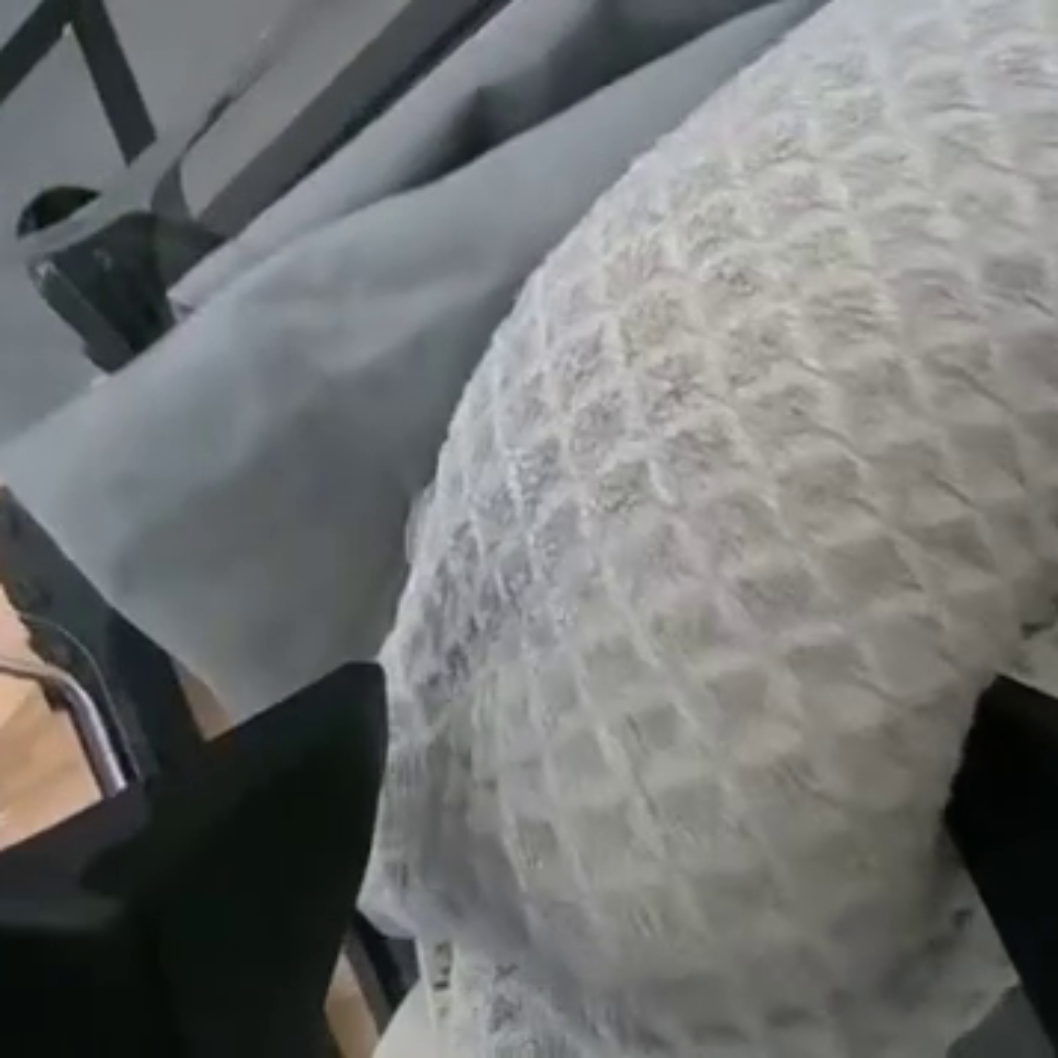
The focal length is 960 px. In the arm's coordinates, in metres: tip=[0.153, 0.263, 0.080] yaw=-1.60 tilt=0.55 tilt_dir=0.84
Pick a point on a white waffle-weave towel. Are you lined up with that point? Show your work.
White waffle-weave towel: at (807, 555)
Spot straight below the gripper: (663, 700)
Offset right in the picture ≈ 0.021 m
Offset up in the picture ≈ 0.017 m
Picture right, in the arm's axes = (cos(yaw), sin(yaw)) = (cos(-1.60), sin(-1.60)) = (-0.029, -1.000)
Picture up, in the arm's axes = (-sin(yaw), cos(yaw)) = (1.000, -0.029)
Move = offset right × picture right + offset up × picture up = 0.021 × (-0.029, -1.000) + 0.017 × (1.000, -0.029) = (0.016, -0.021) m
New position = tip + move = (0.153, 0.263) + (0.016, -0.021) = (0.169, 0.242) m
Length of the move = √(0.016² + (-0.021)²) = 0.026 m
Lined up (within 0.02 m)? 0.026 ≥ 0.02, so no
